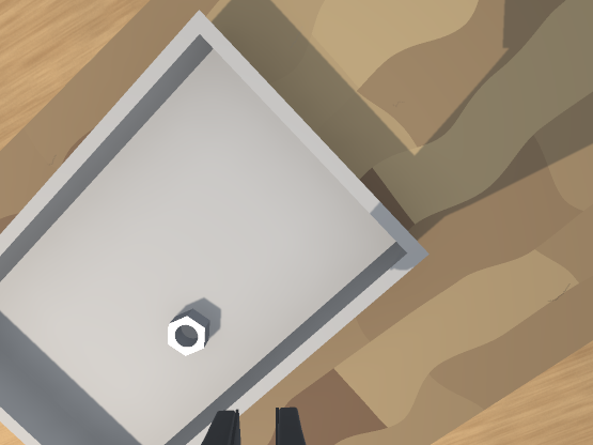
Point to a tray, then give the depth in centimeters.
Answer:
(162, 251), 21.3 centimeters

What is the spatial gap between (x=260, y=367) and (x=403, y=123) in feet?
0.470

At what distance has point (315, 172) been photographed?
0.202m

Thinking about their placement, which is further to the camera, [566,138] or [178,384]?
[178,384]

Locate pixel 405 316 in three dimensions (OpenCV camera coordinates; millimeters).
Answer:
(57, 49, 216)

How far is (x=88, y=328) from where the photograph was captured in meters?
0.223

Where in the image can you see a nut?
(184,340)

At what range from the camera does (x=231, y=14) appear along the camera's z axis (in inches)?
7.61

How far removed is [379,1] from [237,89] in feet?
0.255

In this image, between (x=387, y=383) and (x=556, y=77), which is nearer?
(x=556, y=77)

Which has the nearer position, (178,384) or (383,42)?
(383,42)

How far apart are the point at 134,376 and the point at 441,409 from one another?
0.171m

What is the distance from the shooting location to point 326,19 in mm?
192

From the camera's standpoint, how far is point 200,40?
0.573ft

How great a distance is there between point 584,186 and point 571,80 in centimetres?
5.0

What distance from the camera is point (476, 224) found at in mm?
206

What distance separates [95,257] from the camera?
215mm

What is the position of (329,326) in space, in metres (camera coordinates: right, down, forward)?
(0.015, 0.048, 0.190)

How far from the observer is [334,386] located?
0.225 m
